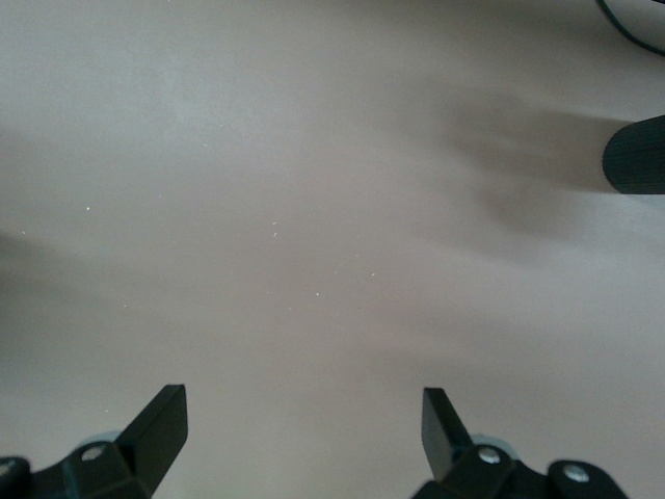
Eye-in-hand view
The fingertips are 40.7 cm off the table.
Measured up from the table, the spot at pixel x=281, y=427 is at 0.0 cm.
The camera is 56.0 cm above the table.
